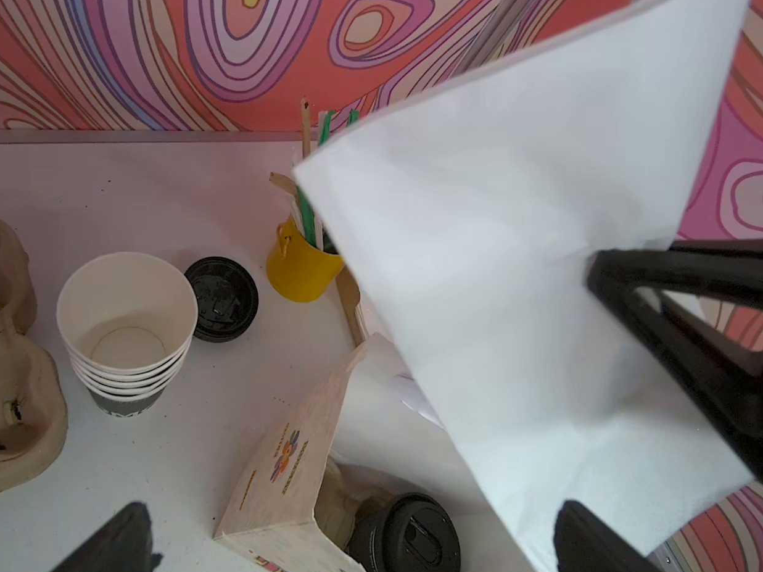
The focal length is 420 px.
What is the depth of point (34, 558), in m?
0.343
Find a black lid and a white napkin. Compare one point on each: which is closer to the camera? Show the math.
Black lid: pixel (223, 287), depth ≈ 50.2 cm
White napkin: pixel (470, 195), depth ≈ 11.3 cm
Comparison: 11.3 < 50.2
Closer to the camera: white napkin
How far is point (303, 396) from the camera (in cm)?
51.3
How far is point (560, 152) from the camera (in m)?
0.116
